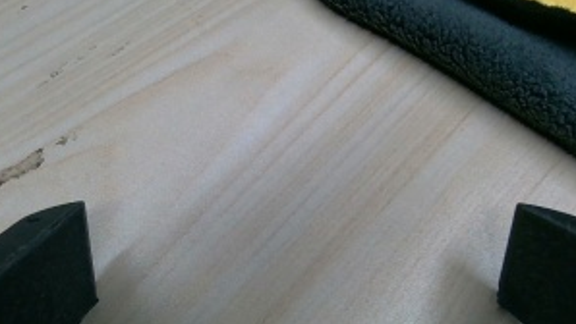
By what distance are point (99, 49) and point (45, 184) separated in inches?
1.91

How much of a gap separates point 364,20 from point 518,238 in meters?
0.085

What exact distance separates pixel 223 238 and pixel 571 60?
0.107 metres

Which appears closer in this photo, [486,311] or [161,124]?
[486,311]

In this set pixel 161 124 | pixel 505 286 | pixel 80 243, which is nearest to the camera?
pixel 80 243

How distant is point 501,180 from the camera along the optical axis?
0.378ft

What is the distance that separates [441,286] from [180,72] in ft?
0.306

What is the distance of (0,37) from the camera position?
0.430ft

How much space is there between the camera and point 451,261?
103 millimetres

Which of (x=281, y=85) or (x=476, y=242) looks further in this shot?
(x=281, y=85)

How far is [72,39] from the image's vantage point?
132 mm

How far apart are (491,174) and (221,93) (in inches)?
3.09

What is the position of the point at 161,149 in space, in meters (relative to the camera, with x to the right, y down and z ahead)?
(-0.035, -0.003, 0.114)

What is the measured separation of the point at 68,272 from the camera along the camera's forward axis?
0.070 meters

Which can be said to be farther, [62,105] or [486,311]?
[62,105]

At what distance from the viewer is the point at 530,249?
3.14 inches

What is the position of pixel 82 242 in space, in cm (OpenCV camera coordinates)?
(-3.8, 1.5, 7.5)

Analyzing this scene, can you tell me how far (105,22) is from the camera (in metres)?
0.137

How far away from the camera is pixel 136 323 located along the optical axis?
9.0 cm

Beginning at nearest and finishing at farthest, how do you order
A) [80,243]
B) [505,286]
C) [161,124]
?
[80,243]
[505,286]
[161,124]

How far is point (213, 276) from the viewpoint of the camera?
9.7 cm

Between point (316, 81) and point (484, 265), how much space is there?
0.068 m

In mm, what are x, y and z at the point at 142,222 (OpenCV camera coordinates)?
(-37, 15, 103)
